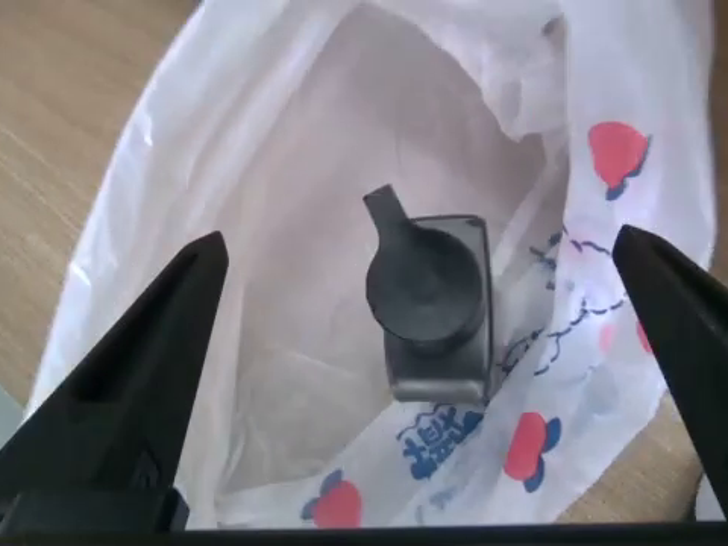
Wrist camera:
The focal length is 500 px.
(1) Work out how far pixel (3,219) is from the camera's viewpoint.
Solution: 327 mm
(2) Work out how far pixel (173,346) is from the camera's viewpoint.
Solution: 92 mm
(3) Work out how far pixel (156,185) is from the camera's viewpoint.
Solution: 192 mm
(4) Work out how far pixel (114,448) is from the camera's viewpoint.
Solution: 71 mm
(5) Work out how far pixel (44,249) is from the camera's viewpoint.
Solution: 313 mm
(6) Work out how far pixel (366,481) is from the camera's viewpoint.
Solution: 230 mm
